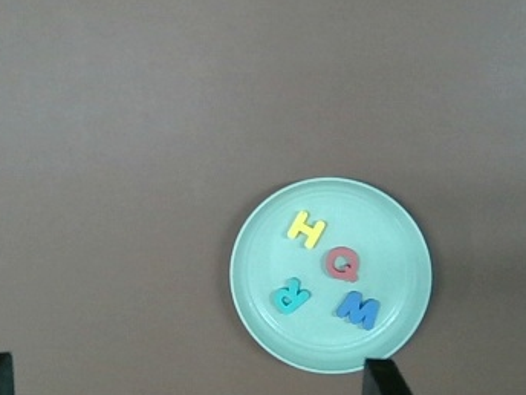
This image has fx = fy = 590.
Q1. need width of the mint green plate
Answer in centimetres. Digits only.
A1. 19.7

